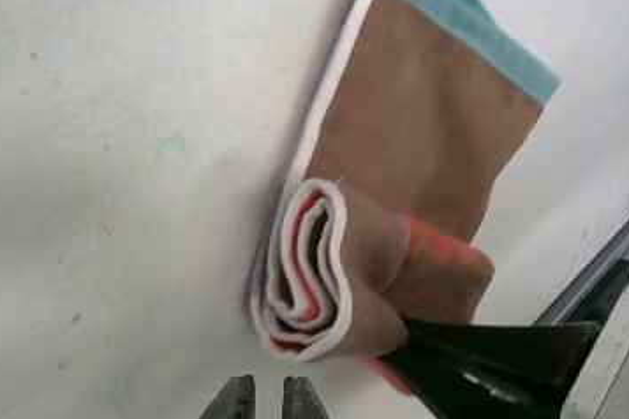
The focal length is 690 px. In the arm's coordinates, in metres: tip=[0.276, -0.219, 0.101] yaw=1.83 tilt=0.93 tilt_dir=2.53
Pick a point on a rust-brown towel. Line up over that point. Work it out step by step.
Rust-brown towel: pixel (429, 97)
Where the gripper would land: (60, 285)
Offset right in the picture ≈ 0.174 m
Offset up in the picture ≈ 0.051 m
Picture right, in the arm's axes = (cos(yaw), sin(yaw)) = (cos(1.83), sin(1.83)) = (-0.256, 0.967)
Picture up, in the arm's axes = (-sin(yaw), cos(yaw)) = (-0.967, -0.256)
Move = offset right × picture right + offset up × picture up = 0.174 × (-0.256, 0.967) + 0.051 × (-0.967, -0.256) = (-0.094, 0.155) m
New position = tip + move = (0.276, -0.219) + (-0.094, 0.155) = (0.182, -0.064) m
Distance to move = √((-0.094)² + 0.155²) = 0.181 m
Lined up before the move (within 0.02 m)? 0.181 ≥ 0.02, so no
